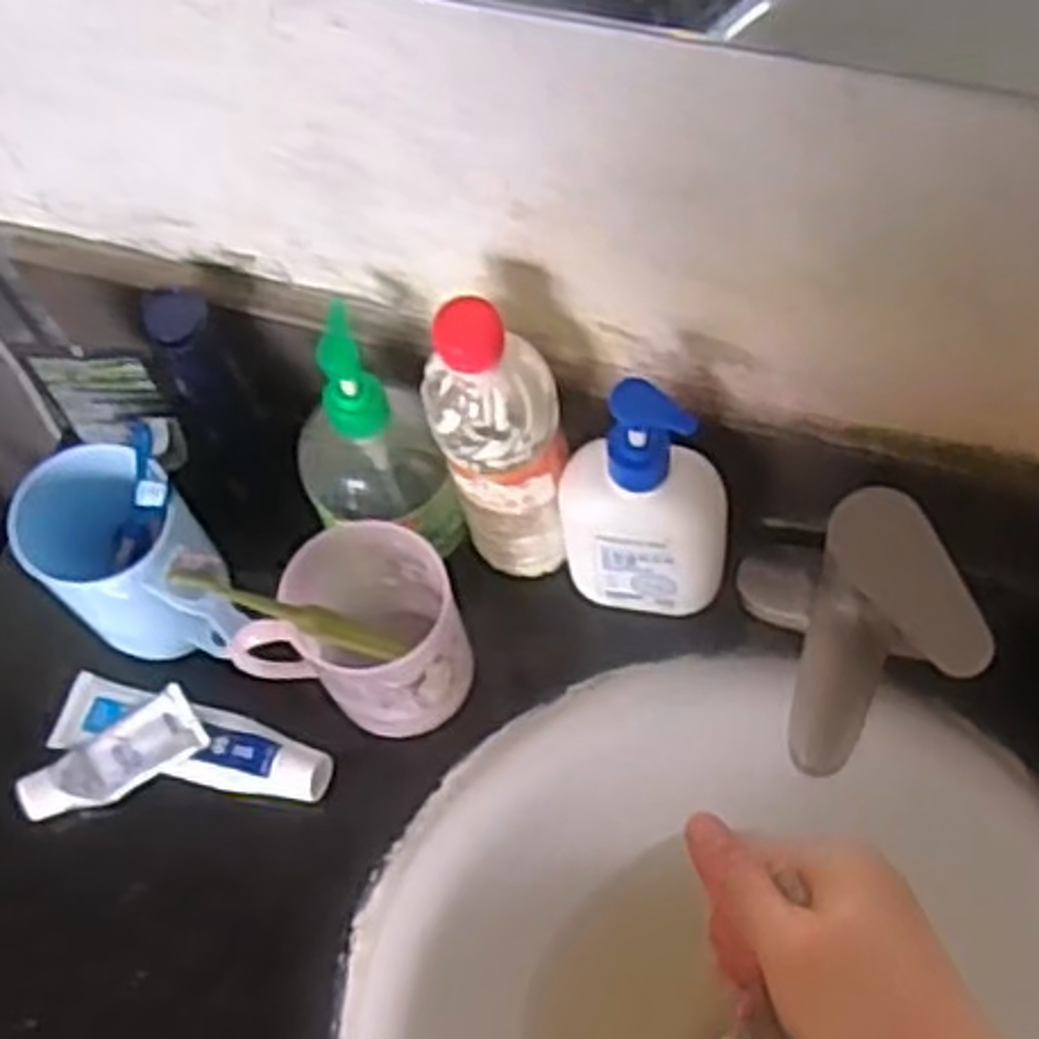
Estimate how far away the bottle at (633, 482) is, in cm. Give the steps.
Opposite edges: (642, 377), (642, 613)
Actual size ~ 12.1 cm
Size in the image = 613 - 377 = 236 px
Focal length ~ 1310 px
Depth = focal length * actual size / size in the image = 1310 * 12.1 / 236 = 67.2 cm
